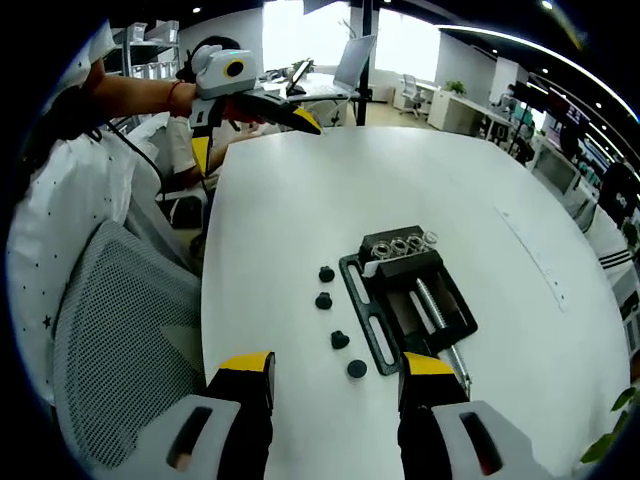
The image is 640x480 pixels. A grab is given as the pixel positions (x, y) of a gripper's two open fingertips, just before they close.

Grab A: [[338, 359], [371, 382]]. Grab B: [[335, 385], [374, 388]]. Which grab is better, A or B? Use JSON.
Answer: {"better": "A", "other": "slips"}

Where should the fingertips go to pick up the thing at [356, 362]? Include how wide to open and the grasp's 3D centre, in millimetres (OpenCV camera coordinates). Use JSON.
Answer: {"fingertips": [[343, 354], [368, 384]], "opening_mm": 41, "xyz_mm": [25, 114, 187]}

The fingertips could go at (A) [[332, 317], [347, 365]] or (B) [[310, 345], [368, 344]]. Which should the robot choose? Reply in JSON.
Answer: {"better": "B", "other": "blocked"}

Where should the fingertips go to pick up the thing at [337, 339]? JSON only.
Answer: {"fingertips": [[320, 335], [358, 344]]}

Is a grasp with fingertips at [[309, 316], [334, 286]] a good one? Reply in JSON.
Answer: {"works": true}

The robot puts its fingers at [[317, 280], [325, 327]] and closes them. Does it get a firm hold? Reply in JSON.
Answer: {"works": false, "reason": "blocked"}

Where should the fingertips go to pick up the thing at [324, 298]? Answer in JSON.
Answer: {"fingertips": [[306, 302], [340, 302]]}

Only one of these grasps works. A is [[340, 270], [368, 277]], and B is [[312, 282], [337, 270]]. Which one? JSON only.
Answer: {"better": "B", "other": "misses"}

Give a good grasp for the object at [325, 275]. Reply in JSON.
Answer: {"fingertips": [[310, 276], [343, 277]]}

